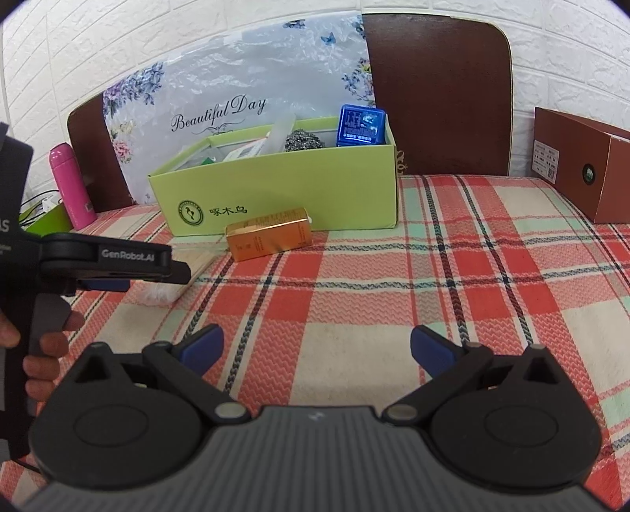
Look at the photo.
How much further from the lens than the spot at [123, 96] is the spot at [121, 179] in cm?
Answer:
around 10 cm
If you measured straight from the spot at [212, 70] to the spot at [441, 397] with a ruler, what would you get in cm?
Answer:
around 46 cm
70 cm — is the spot at [125, 221] closer than that to the camera?
Answer:
yes
Kindly provide the distance between the spot at [125, 221] and the spot at [123, 96]. Use cm.
Answer:
around 23 cm
